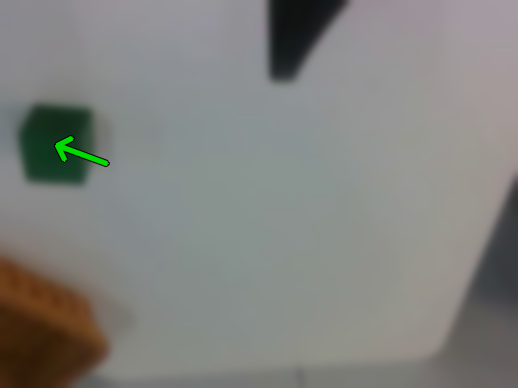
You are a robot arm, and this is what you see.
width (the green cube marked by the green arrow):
64 mm
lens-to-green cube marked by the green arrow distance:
409 mm
